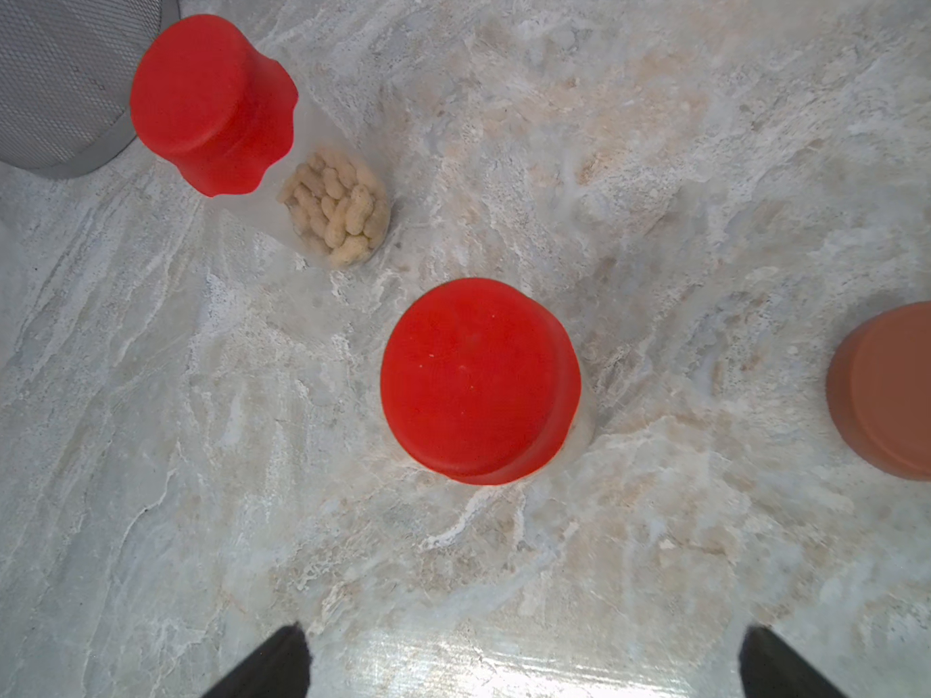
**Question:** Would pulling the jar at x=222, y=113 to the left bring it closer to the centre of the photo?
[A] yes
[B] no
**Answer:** [B]

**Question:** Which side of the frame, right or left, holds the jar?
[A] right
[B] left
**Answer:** [B]

